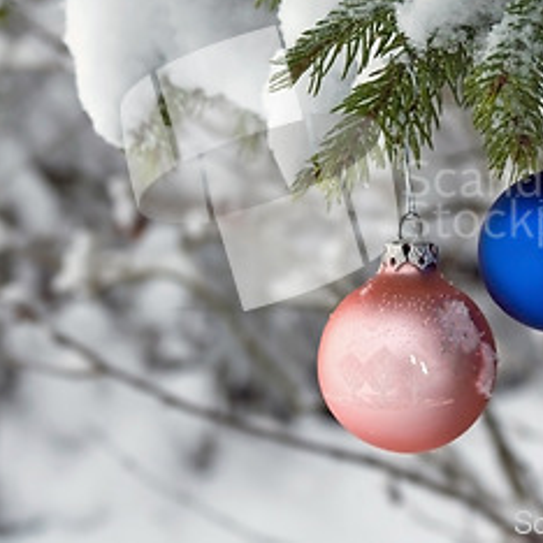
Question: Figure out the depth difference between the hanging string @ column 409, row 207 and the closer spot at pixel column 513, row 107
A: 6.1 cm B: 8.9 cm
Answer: B

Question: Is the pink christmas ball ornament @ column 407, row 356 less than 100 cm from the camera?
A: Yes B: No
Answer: A

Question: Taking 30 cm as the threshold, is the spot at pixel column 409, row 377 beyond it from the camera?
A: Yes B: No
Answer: A

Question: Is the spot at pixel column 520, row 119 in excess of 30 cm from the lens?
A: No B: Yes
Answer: B

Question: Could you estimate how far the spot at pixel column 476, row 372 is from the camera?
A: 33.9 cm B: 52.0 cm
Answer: B

